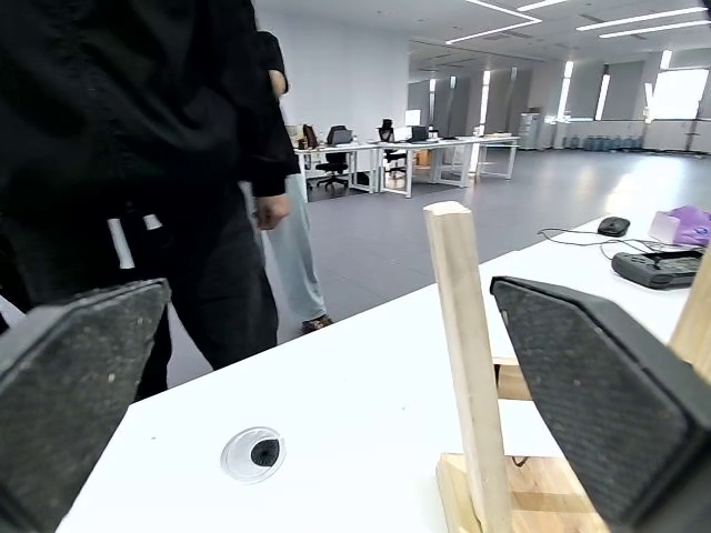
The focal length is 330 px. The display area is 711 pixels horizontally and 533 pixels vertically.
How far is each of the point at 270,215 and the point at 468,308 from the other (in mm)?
696

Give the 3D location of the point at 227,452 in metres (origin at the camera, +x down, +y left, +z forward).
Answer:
(0.163, 0.120, 0.323)

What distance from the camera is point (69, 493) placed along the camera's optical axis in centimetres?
6.2

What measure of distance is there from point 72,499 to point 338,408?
1.079ft

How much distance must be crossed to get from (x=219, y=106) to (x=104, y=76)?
0.153 meters

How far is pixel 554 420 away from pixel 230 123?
60.6 cm

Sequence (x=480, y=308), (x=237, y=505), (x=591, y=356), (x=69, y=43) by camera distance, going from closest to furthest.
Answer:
(x=591, y=356) < (x=480, y=308) < (x=237, y=505) < (x=69, y=43)

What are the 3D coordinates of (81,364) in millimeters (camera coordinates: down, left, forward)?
(16, 52, 65)

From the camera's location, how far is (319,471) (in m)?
0.304

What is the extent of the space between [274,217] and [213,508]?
0.614 meters

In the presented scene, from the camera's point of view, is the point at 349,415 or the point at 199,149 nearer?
the point at 349,415

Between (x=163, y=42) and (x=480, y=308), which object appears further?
(x=163, y=42)

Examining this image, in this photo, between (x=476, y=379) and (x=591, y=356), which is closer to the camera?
(x=591, y=356)

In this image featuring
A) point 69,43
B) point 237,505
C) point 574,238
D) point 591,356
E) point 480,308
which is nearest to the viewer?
point 591,356

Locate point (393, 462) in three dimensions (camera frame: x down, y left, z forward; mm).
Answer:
(165, -38, 308)

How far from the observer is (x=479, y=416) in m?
0.159

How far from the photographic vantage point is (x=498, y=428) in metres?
0.160

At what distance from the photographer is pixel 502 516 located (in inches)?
6.76

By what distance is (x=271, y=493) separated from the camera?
0.936 feet

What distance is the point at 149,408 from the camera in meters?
0.378

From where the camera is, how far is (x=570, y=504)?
23.5cm

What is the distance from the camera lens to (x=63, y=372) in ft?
0.198

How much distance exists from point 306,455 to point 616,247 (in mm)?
878
